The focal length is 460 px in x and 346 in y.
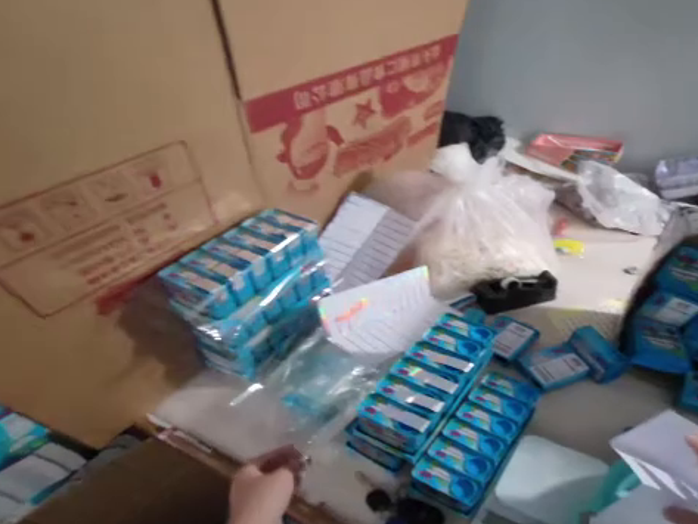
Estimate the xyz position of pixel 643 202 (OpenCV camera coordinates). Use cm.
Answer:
(64.7, -17.3, 93.4)

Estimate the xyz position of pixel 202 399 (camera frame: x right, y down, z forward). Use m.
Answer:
(-0.223, 0.286, 0.749)

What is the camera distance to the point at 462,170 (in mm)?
781

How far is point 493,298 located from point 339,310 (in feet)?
0.903

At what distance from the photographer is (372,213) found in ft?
2.865

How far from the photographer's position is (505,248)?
82.6cm

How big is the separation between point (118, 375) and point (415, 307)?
0.443 metres

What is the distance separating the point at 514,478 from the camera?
0.553 m

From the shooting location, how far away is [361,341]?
0.698 m

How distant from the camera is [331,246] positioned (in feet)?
2.893

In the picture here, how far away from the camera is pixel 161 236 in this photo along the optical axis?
586mm

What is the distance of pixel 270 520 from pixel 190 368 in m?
0.403

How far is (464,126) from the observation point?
3.913 ft

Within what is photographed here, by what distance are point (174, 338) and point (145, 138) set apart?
39.5 cm

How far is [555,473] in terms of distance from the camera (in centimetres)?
55.2

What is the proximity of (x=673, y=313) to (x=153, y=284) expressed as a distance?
75.9 cm

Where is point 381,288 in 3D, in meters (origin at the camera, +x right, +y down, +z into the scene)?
(0.059, 0.058, 0.759)

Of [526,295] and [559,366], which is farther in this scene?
[526,295]

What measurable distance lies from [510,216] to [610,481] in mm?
579
